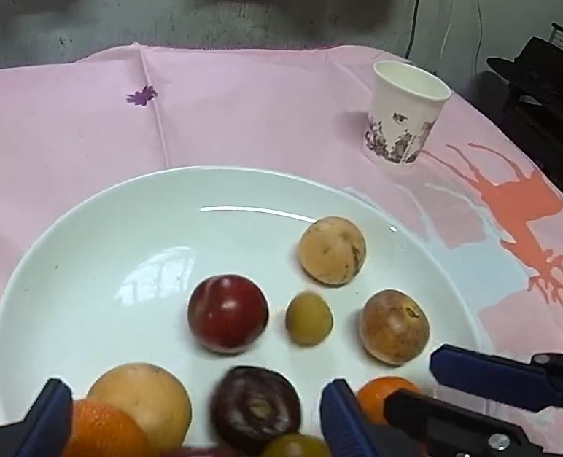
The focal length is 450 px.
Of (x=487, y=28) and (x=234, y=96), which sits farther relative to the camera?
(x=487, y=28)

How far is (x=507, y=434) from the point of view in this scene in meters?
0.12

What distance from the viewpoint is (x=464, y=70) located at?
48.72 inches

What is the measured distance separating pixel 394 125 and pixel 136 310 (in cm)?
26.6

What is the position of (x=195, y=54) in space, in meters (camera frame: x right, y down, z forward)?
(-0.096, -0.212, 0.507)

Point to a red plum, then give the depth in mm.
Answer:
(228, 313), 204 mm

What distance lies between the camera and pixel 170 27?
0.89 m

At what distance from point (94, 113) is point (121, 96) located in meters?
0.04

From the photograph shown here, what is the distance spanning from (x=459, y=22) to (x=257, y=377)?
1.26 metres

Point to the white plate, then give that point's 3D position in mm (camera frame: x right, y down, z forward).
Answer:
[79, 243], at (-115, 8, 238)

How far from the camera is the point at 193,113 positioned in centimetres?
39.3

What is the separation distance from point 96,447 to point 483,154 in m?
0.47

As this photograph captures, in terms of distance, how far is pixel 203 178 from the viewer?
295mm

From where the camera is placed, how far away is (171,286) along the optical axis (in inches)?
9.89

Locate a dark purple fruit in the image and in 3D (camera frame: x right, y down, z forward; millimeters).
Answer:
(257, 409), at (-8, 76, 179)

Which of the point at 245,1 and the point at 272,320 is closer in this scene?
the point at 272,320

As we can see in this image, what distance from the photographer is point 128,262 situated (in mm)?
253

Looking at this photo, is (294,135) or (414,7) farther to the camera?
(414,7)

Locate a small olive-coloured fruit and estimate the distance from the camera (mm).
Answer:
[310, 320], 230 mm

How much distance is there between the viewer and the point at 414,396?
0.477 feet

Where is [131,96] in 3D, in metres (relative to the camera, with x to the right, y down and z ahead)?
(-0.139, -0.129, 0.400)
